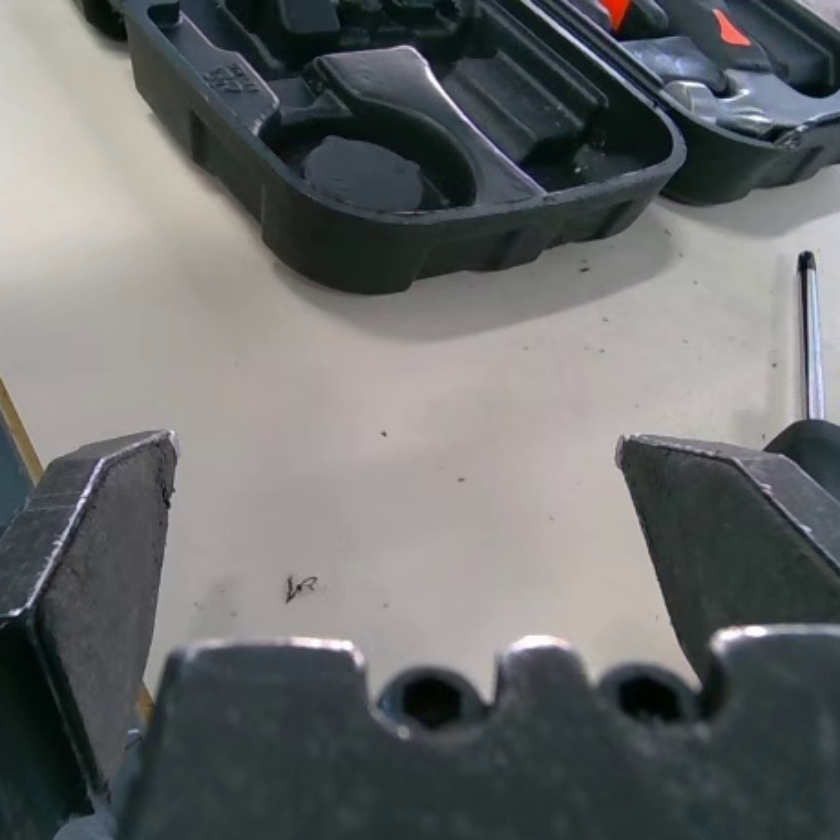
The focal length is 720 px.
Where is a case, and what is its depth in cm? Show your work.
Location: (380, 163)
Endpoints: (185, 146), (683, 146)
Size in pixels = 683 - 185 = 498 px
Actual size: about 14.0 cm
Depth = focal length * actual size / size in pixels = 720 * 14.0 / 498 = 20.2 cm
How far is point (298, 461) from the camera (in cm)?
15.2
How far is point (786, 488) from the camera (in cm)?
7.4
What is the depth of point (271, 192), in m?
0.172
